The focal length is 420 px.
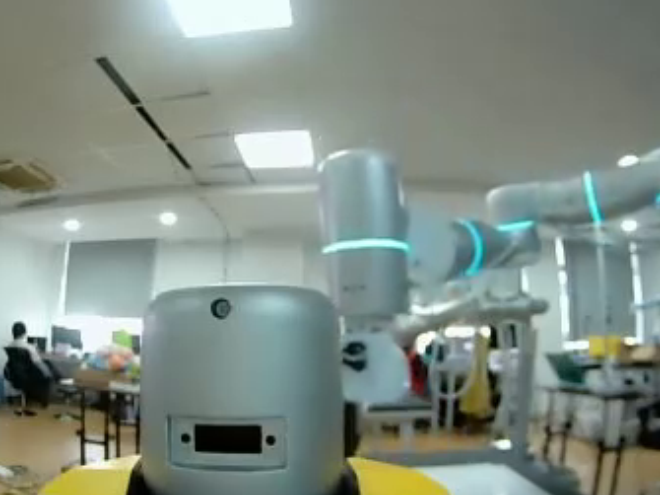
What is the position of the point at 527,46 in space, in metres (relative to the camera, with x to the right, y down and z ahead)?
(1.272, -1.245, 2.182)

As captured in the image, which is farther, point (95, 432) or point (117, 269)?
point (117, 269)

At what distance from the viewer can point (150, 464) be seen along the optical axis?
0.249 ft

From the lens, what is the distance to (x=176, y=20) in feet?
6.37

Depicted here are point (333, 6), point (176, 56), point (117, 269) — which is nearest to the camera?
point (333, 6)

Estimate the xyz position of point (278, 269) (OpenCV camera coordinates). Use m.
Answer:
(-0.619, 0.263, 5.040)

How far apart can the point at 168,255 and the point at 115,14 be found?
3684 mm

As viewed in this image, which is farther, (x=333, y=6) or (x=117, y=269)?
(x=117, y=269)

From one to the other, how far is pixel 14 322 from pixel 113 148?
302.0cm

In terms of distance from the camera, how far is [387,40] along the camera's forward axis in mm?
2249

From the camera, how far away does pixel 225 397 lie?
77 millimetres

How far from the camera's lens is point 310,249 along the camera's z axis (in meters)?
5.12

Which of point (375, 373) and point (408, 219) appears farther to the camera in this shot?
point (408, 219)

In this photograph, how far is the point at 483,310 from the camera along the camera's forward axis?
199.1 centimetres

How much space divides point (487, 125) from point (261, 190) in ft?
7.52

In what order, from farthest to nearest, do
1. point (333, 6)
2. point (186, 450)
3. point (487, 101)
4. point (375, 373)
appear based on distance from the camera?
point (487, 101) → point (333, 6) → point (375, 373) → point (186, 450)

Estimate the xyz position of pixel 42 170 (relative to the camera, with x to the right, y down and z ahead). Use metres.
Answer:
(-2.780, -0.833, 3.366)

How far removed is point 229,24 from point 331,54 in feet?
2.26

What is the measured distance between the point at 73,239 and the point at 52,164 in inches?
82.95

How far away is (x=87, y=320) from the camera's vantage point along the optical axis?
15.568 feet

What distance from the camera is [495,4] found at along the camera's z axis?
1.89 meters

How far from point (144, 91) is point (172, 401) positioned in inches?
116.06

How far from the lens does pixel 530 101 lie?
108.23 inches
